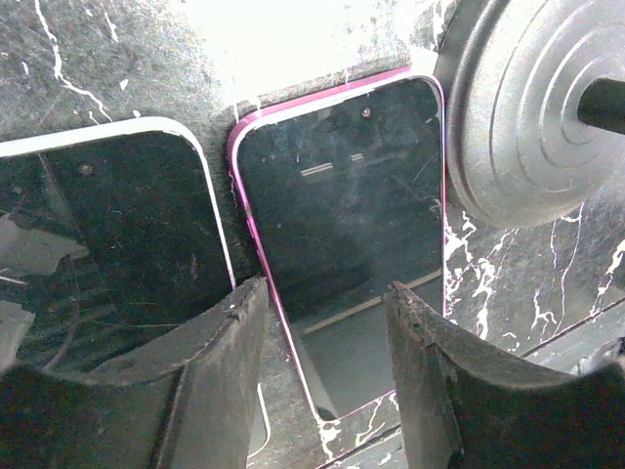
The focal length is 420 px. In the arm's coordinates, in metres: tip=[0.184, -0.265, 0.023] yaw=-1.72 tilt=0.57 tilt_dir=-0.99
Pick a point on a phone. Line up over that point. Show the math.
Phone: at (337, 151)
Going straight down, the gripper lands at: (319, 281)
Gap right in the image ≈ 0.006 m
Gap up in the image ≈ 0.048 m
Image right, in the arm's axes = (cos(yaw), sin(yaw)) = (cos(-1.72), sin(-1.72)) = (-0.149, -0.989)
Image up, in the arm's axes = (-sin(yaw), cos(yaw)) = (0.989, -0.149)
Move = gap right × image right + gap up × image up = 0.006 × (-0.149, -0.989) + 0.048 × (0.989, -0.149) = (0.047, -0.013) m
New position = tip + move = (0.184, -0.265) + (0.047, -0.013) = (0.231, -0.278) m
Distance to move = √(0.047² + (-0.013)²) = 0.049 m
Already lined up (within 0.02 m)? 0.049 ≥ 0.02, so no
